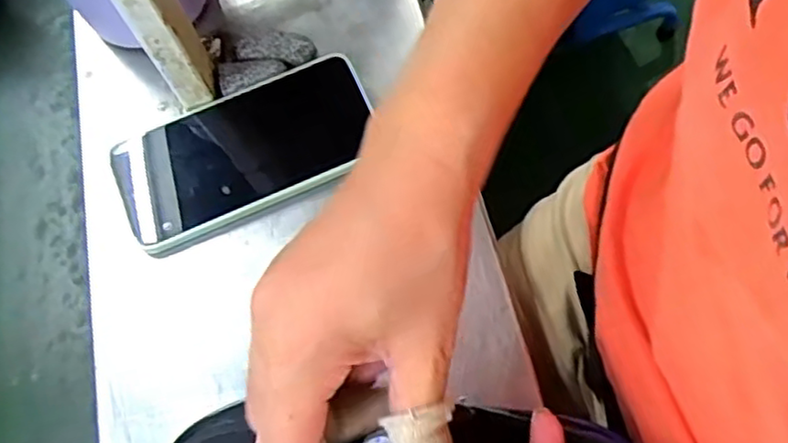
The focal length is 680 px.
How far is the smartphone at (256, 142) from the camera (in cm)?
41.6
